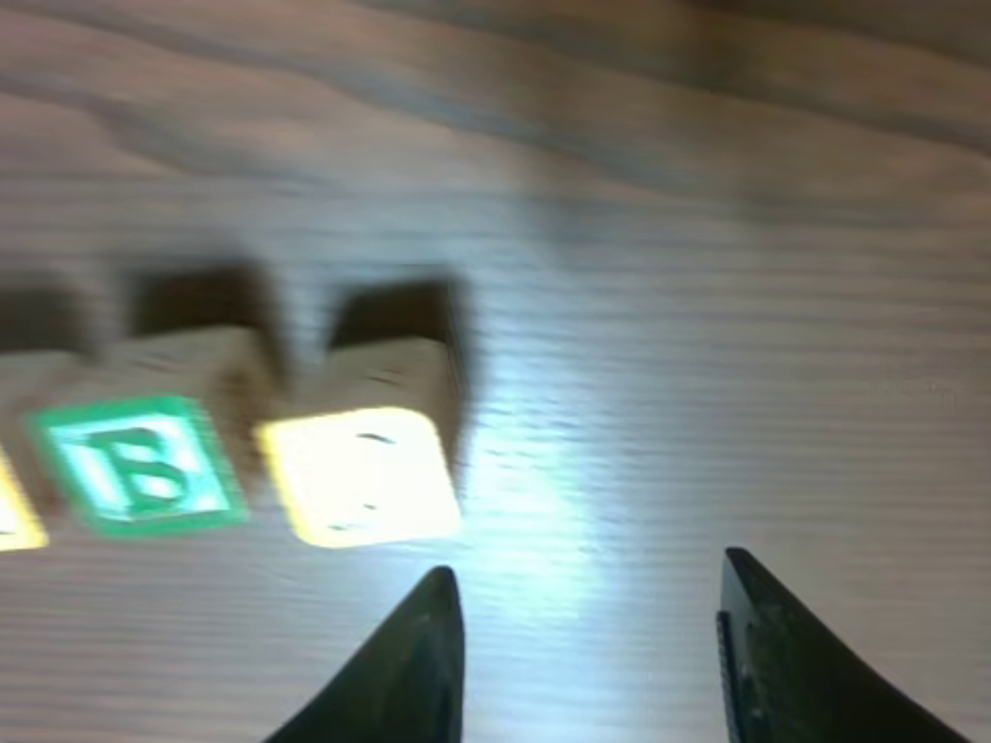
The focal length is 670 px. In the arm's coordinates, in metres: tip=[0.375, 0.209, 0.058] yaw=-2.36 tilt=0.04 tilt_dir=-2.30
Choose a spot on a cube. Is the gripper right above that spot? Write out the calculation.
Cube: pixel (360, 436)
Spot straight below the gripper: (561, 398)
Offset right in the picture ≈ -0.037 m
Offset up in the picture ≈ 0.008 m (measured in the arm's xy plane; from this camera angle, the point appears below the landing spot)
Picture right, in the arm's axes = (cos(yaw), sin(yaw)) = (cos(-2.36), sin(-2.36)) = (-0.710, -0.704)
Picture up, in the arm's axes = (-sin(yaw), cos(yaw)) = (0.704, -0.710)
Move = offset right × picture right + offset up × picture up = -0.037 × (-0.710, -0.704) + 0.008 × (0.704, -0.710) = (0.032, 0.020) m
New position = tip + move = (0.375, 0.209) + (0.032, 0.020) = (0.407, 0.229) m
Length of the move = √(0.032² + 0.020²) = 0.038 m
Lined up (within 0.02 m)? 0.038 ≥ 0.02, so no
